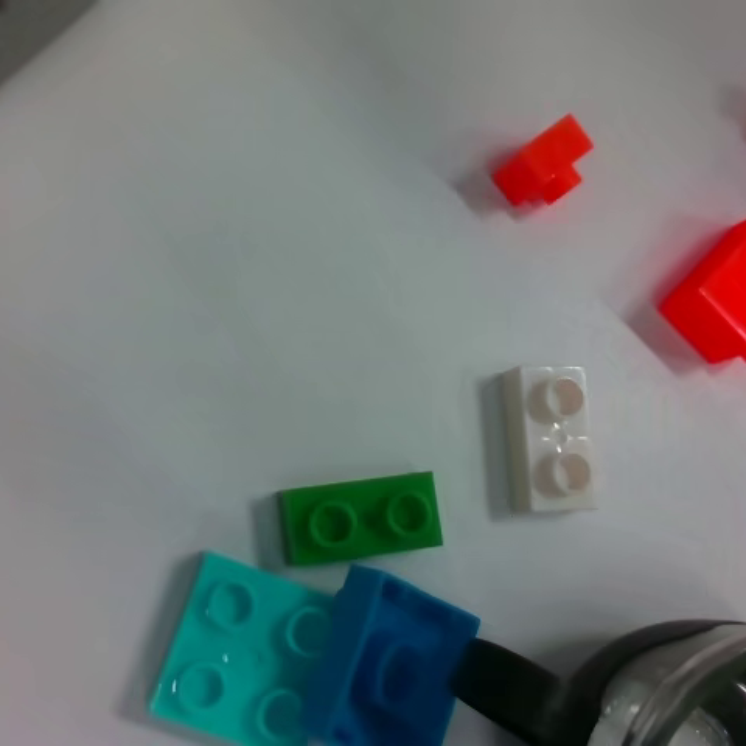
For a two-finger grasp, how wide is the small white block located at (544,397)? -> About 17 mm
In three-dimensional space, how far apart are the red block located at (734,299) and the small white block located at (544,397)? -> About 49 mm
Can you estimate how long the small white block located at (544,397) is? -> About 31 mm
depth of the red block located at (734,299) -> About 210 mm
